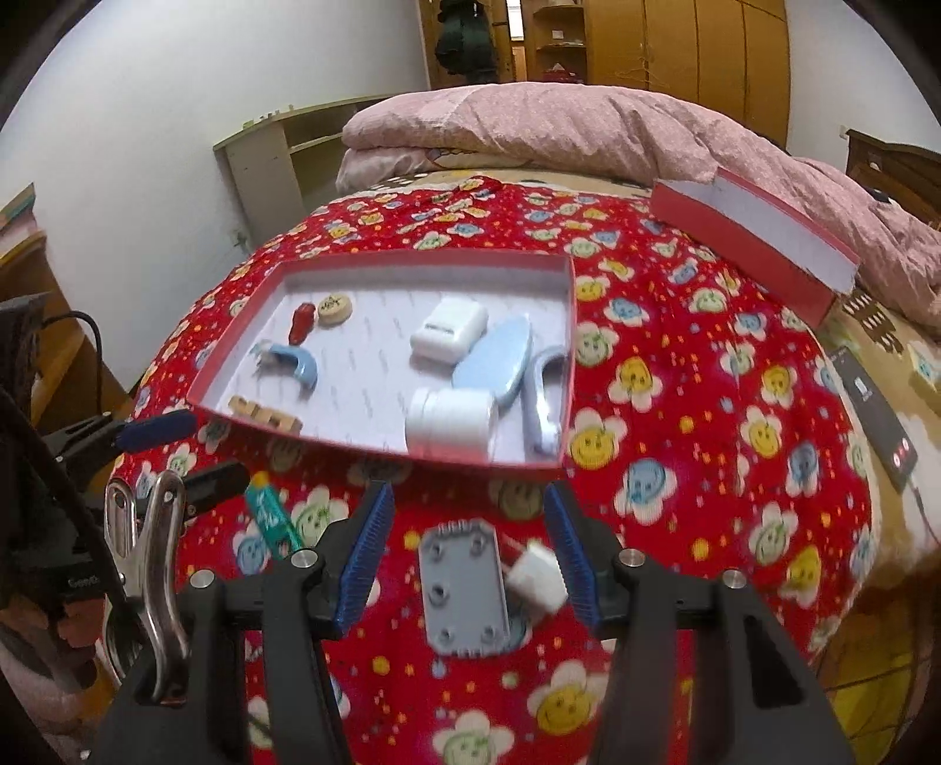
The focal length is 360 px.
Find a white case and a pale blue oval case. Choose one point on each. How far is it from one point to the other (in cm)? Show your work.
White case: pixel (450, 330), depth ≈ 23.7 cm
Pale blue oval case: pixel (494, 359), depth ≈ 22.8 cm
Difference across the image ≈ 3.5 cm
Depth difference = 23.7 − 22.8 = 0.9 cm
Straight-line distance = √(difference across the image² + depth difference²) = √(3.5² + 0.9²) = 3.6 cm
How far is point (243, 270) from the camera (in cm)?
40.8
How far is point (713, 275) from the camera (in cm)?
26.3
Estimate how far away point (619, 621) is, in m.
0.06
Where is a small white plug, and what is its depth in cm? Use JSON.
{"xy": [539, 577], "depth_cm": 14.6}
